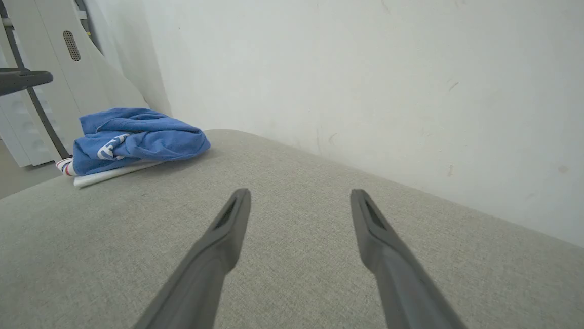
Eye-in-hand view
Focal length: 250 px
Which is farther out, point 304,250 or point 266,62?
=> Point 266,62 is farther.
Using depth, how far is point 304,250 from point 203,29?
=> The distance is about 69.2 cm.
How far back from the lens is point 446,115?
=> I'd say 36.0 cm.
